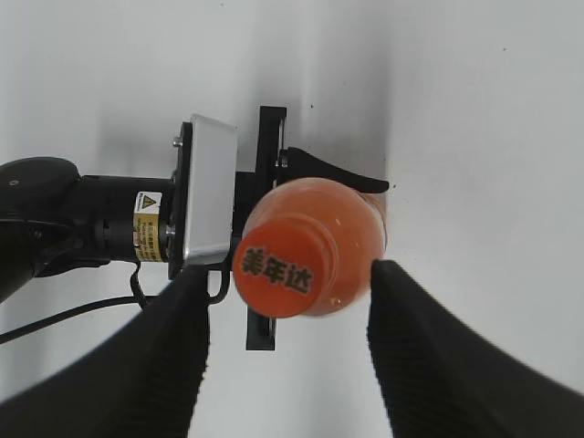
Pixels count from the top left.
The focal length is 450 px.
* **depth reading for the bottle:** 13.2 centimeters
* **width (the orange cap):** 2.9 centimeters
